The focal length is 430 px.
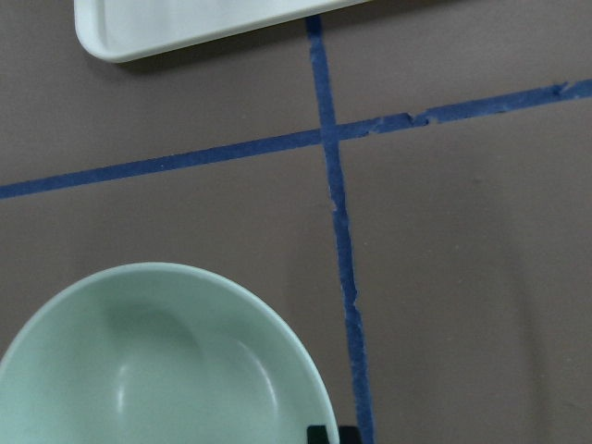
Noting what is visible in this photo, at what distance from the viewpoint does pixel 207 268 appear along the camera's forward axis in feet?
0.90

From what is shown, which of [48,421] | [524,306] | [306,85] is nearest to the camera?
[48,421]

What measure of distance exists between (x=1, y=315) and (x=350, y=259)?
25.4 centimetres

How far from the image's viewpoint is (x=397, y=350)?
0.800 feet

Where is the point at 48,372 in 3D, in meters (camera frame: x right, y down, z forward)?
(-0.112, 0.068, 0.192)

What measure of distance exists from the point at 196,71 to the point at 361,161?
128mm

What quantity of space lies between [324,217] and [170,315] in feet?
0.35

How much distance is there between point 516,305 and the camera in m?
0.23

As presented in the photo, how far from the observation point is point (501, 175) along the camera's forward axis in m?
0.24

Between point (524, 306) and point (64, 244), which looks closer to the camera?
point (524, 306)

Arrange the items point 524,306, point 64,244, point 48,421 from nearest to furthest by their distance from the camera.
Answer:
1. point 48,421
2. point 524,306
3. point 64,244

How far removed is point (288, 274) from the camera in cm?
26.2

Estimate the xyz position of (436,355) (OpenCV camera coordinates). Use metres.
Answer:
(0.078, 0.076, 0.239)

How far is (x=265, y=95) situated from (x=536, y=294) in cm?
19.8

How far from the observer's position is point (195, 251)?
277 millimetres

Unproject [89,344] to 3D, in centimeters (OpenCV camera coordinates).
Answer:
(-9.6, 5.8, 19.8)

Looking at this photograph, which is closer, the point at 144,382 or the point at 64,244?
the point at 144,382

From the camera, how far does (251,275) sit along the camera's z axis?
26.7 cm

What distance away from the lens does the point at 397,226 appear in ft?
0.82

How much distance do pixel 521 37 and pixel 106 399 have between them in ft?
0.96

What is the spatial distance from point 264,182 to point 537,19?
0.606 feet

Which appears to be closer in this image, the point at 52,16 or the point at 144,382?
the point at 144,382

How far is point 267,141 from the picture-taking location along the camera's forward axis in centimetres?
27.3
